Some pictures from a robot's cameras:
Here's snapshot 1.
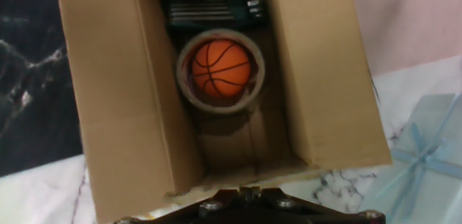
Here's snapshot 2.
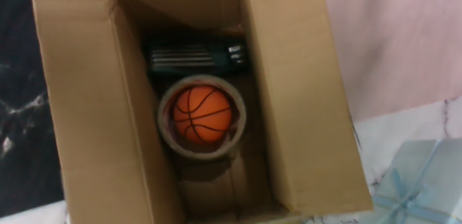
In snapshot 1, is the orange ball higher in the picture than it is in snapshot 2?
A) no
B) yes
B)
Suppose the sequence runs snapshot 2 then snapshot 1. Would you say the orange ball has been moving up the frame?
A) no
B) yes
B)
